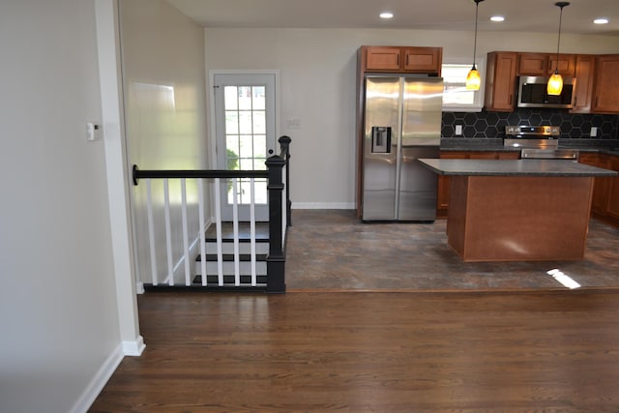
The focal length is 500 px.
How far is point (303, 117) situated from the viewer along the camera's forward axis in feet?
21.5

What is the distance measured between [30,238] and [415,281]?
2.92m

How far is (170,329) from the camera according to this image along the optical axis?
3139 mm

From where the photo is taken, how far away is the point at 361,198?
624 cm

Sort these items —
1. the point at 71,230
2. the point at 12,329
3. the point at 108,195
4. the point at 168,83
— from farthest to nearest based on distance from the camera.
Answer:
the point at 168,83
the point at 108,195
the point at 71,230
the point at 12,329

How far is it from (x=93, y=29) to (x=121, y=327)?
5.15 ft

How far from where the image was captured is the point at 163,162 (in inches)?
172

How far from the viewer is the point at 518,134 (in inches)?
263

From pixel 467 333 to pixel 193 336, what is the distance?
5.59 feet

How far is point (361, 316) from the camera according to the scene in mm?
3357

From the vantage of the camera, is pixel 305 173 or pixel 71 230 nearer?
pixel 71 230

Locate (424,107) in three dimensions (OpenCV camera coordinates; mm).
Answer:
(1347, -1159, 5859)

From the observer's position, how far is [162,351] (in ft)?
9.37

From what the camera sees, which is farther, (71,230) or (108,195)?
(108,195)

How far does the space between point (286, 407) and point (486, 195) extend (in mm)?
2897

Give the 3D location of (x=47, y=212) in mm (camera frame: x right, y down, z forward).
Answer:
(-1037, 23, 1977)

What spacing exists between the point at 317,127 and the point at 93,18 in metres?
4.37

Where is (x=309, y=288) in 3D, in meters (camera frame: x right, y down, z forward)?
(0.00, 0.63, 3.83)

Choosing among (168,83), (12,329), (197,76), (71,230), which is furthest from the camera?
(197,76)

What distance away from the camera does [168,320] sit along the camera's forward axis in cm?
326

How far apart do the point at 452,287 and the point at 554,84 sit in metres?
2.15

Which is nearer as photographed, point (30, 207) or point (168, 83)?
point (30, 207)

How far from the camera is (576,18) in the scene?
211 inches
